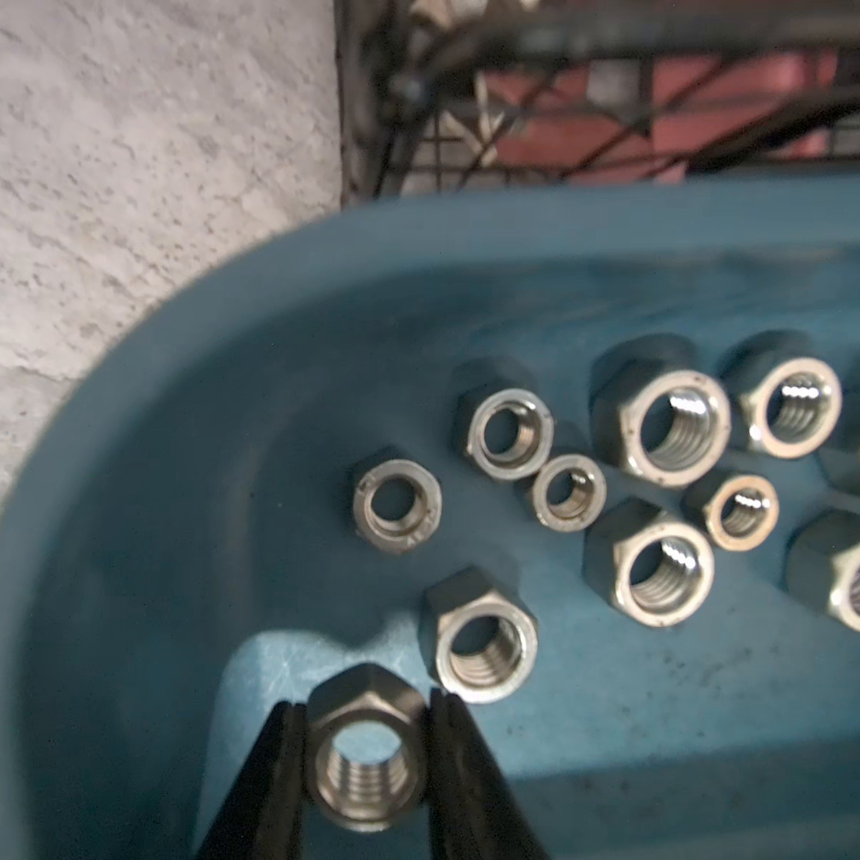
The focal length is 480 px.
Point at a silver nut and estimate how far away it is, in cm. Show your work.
Location: (638, 535)
Edge pixels: (620, 611), (674, 517)
Apparent size = sqrt((674 - 620)**2 + (611 - 517)**2) = 108 px
True size ~ 2.3 cm
Depth = focal length * true size / apparent size = 480 * 2.3 / 108 = 10.2 cm
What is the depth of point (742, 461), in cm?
11.5
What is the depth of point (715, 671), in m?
0.126
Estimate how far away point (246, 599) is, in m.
0.109
